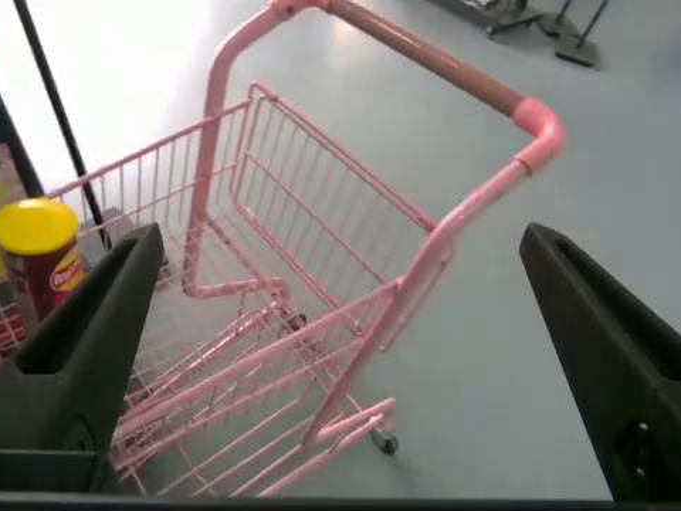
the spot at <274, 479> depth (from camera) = 100 centimetres.
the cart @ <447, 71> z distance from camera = 52 centimetres.
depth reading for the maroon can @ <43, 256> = 39 centimetres.
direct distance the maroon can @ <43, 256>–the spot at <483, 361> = 116 centimetres.
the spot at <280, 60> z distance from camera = 226 centimetres.
